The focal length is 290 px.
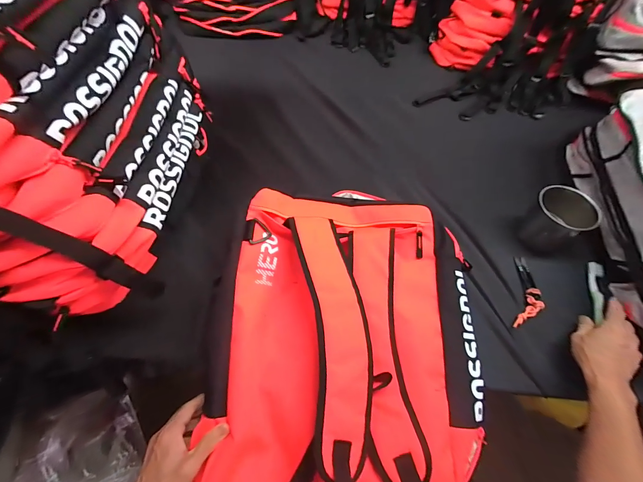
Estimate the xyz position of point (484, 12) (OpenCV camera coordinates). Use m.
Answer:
(0.435, -0.610, 0.786)

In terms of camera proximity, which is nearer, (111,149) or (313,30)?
(111,149)

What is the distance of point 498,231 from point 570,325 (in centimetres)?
21.6

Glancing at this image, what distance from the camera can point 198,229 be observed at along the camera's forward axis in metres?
0.589

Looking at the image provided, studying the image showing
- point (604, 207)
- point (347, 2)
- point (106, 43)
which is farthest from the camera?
point (347, 2)

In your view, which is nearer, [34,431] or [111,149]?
[111,149]

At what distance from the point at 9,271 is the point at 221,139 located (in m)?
0.505

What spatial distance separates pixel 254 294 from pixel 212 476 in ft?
0.780

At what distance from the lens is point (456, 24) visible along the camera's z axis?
2.792 ft

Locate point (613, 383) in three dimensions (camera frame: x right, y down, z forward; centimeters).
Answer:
(39.1, 19.2, 39.4)

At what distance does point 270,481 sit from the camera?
0.383 metres

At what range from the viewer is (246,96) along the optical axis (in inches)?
33.38

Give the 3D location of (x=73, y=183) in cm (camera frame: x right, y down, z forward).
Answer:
(-29.1, -6.8, 34.5)

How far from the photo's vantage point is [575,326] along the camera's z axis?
48.7 centimetres

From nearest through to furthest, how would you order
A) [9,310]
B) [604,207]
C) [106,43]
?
[9,310] → [106,43] → [604,207]

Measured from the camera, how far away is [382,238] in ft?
1.690

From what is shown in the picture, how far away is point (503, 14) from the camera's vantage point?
2.479 ft

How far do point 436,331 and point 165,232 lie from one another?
51.3 cm

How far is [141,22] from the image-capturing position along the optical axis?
0.426m

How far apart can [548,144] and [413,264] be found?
588mm

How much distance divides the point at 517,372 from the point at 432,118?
0.661 m

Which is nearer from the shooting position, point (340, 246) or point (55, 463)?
point (340, 246)

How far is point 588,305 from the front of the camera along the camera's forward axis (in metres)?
0.526
